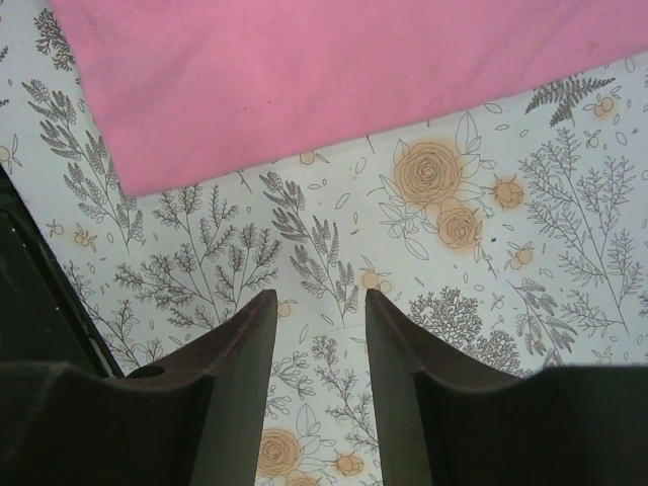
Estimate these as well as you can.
Prompt: Based on this photo, what's the distance between the surface at (146, 349) and the surface at (573, 360)?
Response: 30.0 cm

Prompt: Could you estimate how far the surface at (454, 139) is from the camera?
Response: 24.9 cm

Prompt: How far off is the surface at (341, 317) from whoever took this picture?
Response: 26.5 cm

Prompt: What's the depth of the surface at (573, 360) in this frame?
Response: 28.7 cm

Prompt: Compute the depth of the surface at (377, 73) in camera coordinates.
Response: 23.6 cm

Prompt: Give the depth of the surface at (289, 371) relative to the camera.
Response: 27.0 cm

Prompt: Range to the surface at (227, 111)?
Response: 23.4 cm

